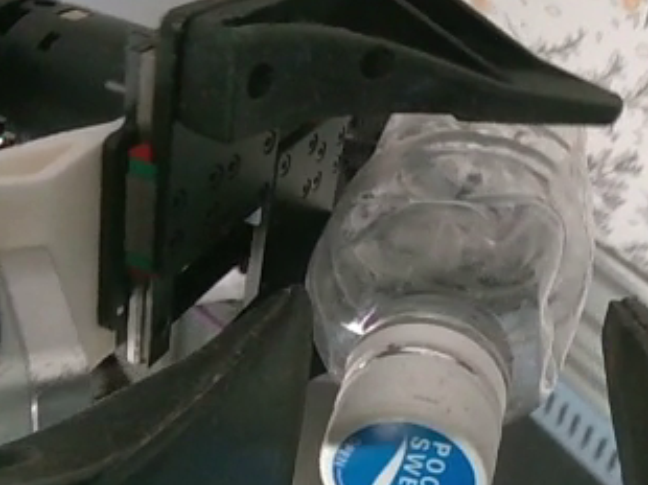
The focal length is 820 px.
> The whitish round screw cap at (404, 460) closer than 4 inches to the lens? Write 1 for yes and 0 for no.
0
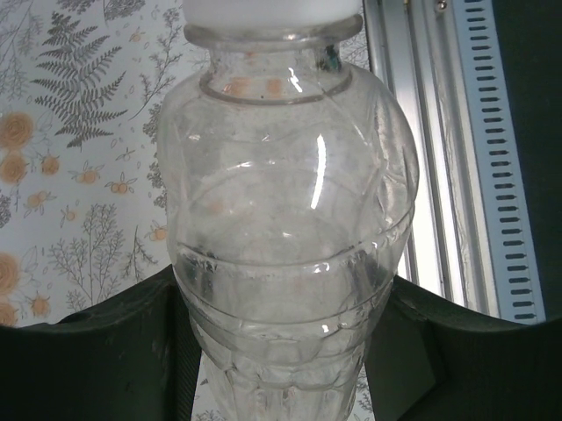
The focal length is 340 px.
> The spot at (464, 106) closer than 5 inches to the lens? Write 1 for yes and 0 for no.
0
